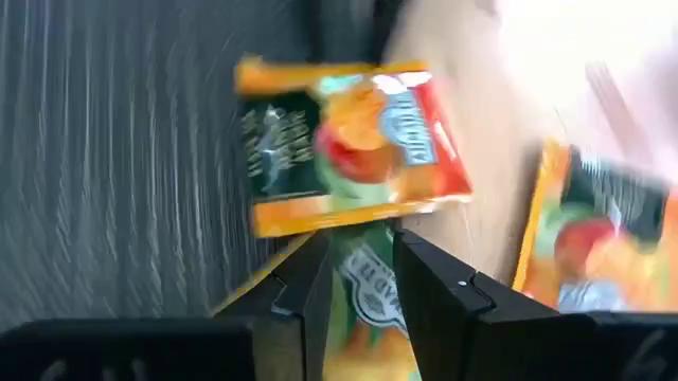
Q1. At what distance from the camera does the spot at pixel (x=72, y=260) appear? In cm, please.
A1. 10.8

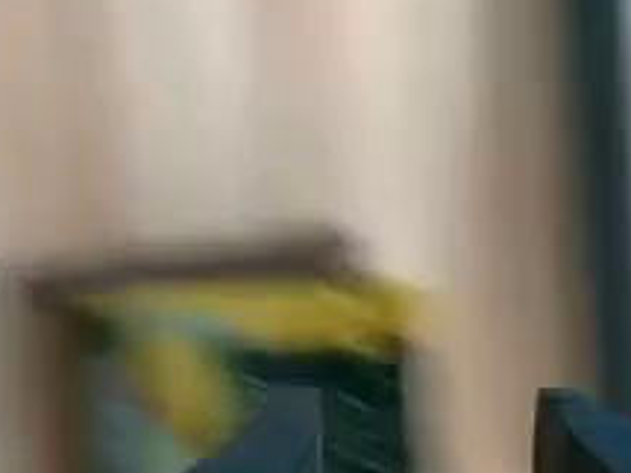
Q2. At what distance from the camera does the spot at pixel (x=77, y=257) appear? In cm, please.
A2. 24.9

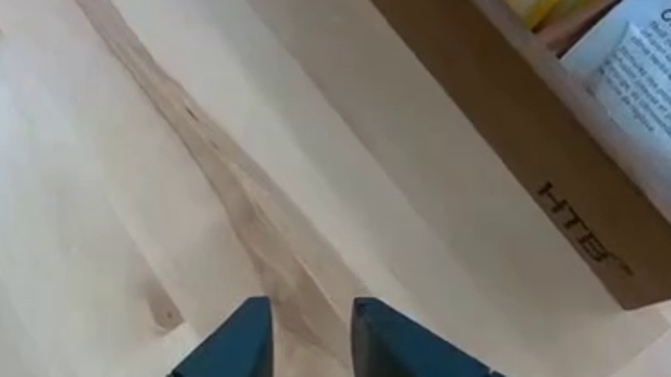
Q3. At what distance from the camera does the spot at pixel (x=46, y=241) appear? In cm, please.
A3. 20.4

